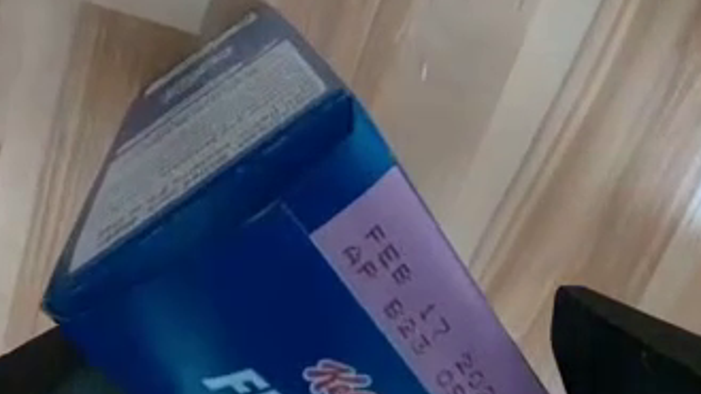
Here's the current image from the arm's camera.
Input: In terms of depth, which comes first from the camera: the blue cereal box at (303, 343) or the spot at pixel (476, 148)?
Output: blue cereal box at (303, 343)
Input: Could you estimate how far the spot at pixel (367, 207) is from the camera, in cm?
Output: 7
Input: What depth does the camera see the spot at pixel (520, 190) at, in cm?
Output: 22
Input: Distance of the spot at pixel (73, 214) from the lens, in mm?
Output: 194
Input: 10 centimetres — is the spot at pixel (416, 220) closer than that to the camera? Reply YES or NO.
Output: YES.
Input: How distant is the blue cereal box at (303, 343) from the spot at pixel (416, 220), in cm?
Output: 2
